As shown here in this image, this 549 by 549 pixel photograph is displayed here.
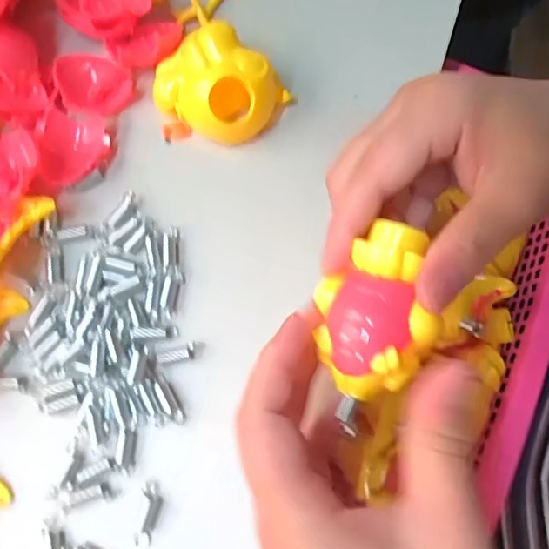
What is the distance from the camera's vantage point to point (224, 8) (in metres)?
0.35

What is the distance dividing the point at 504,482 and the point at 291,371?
218 millimetres

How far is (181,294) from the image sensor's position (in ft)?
0.94

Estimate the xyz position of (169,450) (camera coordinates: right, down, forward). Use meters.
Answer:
(-0.051, 0.086, 0.261)

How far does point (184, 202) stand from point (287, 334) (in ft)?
0.42

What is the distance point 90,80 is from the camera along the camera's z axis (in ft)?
1.02

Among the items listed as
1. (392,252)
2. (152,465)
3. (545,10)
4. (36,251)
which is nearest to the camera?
(392,252)

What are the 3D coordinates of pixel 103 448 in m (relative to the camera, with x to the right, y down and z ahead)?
(-0.082, 0.084, 0.258)

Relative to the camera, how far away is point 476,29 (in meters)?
1.28

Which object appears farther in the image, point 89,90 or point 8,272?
point 89,90

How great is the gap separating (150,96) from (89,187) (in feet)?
0.21

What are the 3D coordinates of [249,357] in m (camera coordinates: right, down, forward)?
(-0.013, 0.043, 0.279)

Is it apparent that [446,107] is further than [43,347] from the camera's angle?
No

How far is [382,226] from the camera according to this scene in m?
0.21

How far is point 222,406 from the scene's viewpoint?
27.1cm

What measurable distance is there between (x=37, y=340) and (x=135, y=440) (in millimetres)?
72

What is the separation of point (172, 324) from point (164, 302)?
0.01 meters

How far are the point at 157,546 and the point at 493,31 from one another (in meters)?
1.40

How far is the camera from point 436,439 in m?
0.18

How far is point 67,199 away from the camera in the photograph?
298mm

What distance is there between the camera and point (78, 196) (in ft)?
0.98

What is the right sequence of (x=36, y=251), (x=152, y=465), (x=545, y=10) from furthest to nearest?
(x=545, y=10)
(x=36, y=251)
(x=152, y=465)

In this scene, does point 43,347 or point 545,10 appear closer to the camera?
point 43,347
